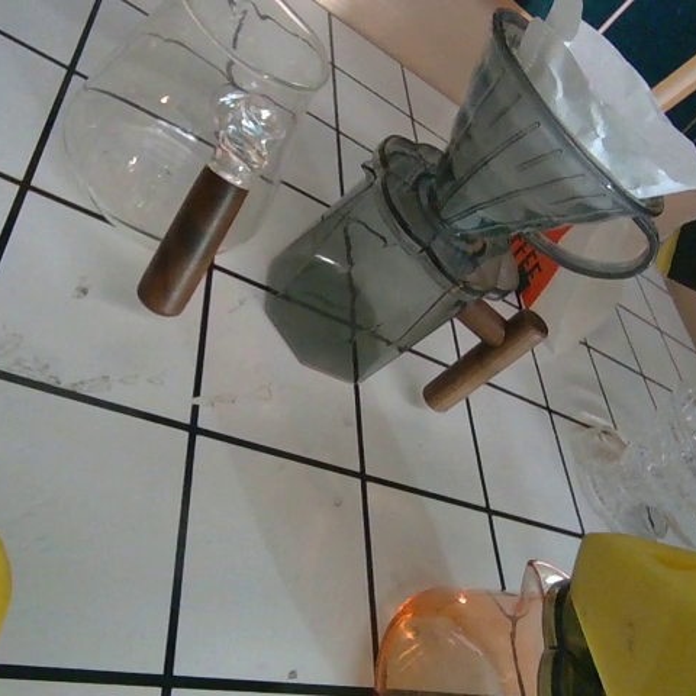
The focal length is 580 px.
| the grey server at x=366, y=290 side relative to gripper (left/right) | right |
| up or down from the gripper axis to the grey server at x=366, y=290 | down |
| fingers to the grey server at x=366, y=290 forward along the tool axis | 7.6 in |
